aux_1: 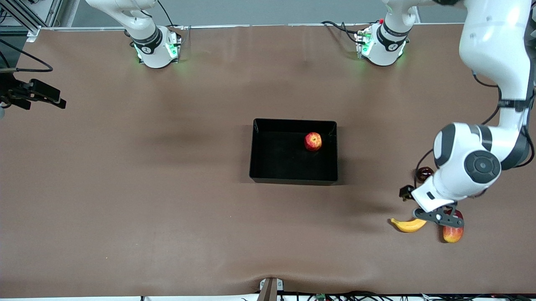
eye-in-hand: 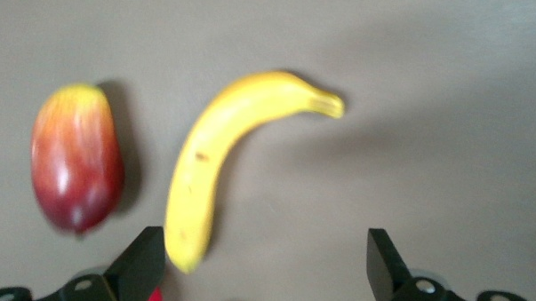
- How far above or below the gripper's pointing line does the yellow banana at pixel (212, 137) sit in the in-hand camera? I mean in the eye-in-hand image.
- up: 0.039m
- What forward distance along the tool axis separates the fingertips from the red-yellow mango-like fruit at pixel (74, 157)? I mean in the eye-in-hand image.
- 0.092m
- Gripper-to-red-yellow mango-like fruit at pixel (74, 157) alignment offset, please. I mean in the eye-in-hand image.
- left: 0.148m, up: 0.024m
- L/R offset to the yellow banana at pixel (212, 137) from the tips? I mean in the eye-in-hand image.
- left: 0.045m
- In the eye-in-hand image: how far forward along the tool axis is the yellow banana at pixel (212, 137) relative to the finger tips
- 0.092m
